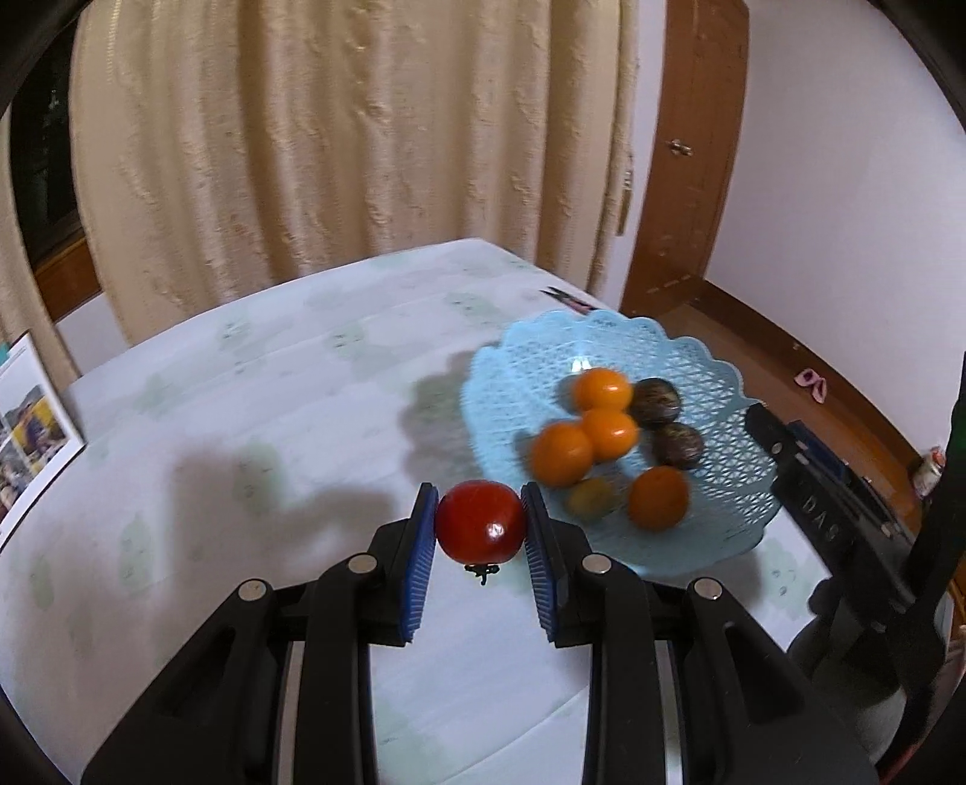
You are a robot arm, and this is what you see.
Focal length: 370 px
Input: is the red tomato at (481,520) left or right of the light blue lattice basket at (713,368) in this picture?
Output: Left
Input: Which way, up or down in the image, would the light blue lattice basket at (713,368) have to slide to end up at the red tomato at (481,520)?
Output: Down
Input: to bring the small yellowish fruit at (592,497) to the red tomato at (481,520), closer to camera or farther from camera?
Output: Closer
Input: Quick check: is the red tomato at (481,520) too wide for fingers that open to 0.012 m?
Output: Yes
